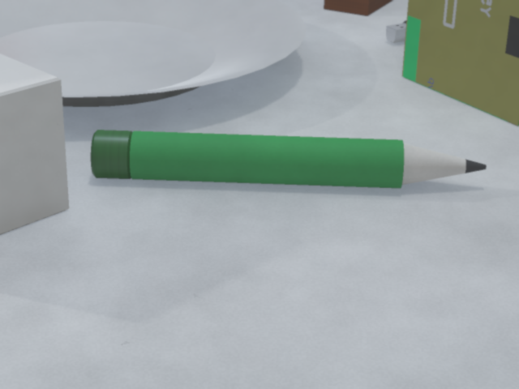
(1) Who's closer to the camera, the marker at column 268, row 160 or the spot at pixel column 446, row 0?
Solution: The marker at column 268, row 160.
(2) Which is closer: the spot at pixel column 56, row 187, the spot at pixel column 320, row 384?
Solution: The spot at pixel column 320, row 384.
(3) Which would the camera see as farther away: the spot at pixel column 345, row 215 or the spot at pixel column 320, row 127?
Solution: The spot at pixel column 320, row 127.
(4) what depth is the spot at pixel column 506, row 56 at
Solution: Roughly 439 millimetres.
